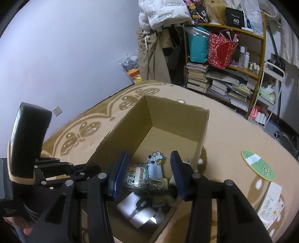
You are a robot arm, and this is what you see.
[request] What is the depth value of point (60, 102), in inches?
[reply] 35.2
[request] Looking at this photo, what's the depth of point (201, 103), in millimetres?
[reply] 376
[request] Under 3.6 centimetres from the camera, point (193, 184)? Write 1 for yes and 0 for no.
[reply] 0
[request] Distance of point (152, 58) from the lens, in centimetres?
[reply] 96.9
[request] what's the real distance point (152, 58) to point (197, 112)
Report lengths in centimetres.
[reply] 98.0
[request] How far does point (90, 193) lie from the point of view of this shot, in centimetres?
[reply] 5.6
